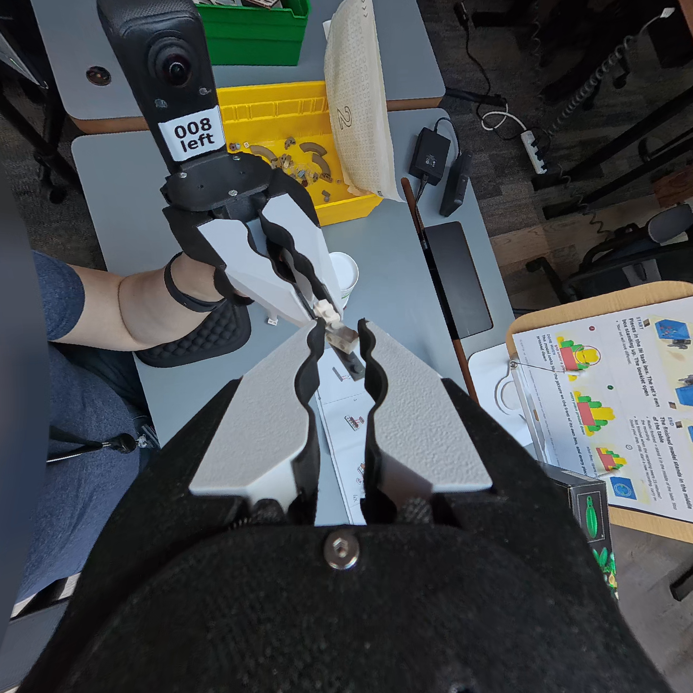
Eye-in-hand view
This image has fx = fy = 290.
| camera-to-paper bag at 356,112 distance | 44 centimeters |
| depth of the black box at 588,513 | 35 centimeters |
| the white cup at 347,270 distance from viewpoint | 45 centimeters |
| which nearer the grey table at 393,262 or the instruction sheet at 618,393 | the instruction sheet |
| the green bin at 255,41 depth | 52 centimeters |
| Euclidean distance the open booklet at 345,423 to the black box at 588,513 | 36 centimeters |
